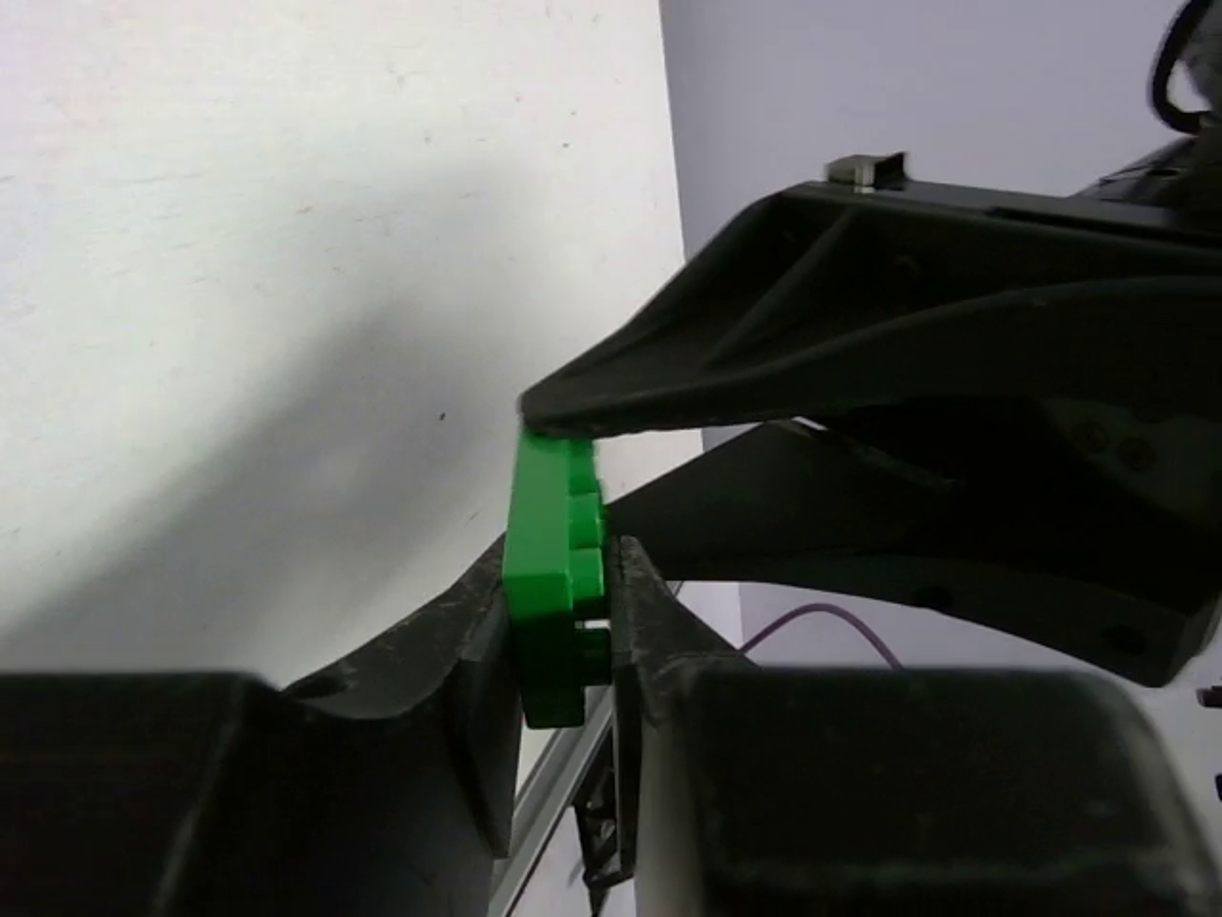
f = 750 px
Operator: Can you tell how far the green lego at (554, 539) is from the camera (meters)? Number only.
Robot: 0.121
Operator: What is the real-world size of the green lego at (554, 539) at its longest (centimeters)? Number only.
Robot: 5.2
